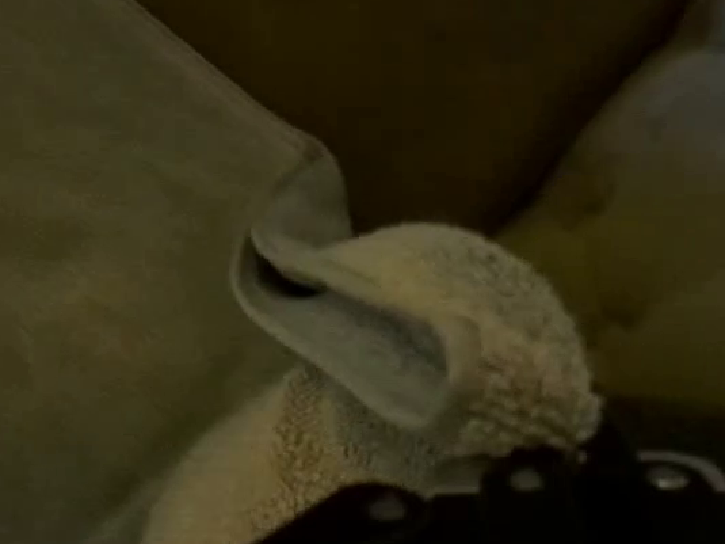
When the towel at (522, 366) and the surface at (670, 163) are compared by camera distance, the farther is the surface at (670, 163).
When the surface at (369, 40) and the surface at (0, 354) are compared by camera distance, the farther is the surface at (369, 40).
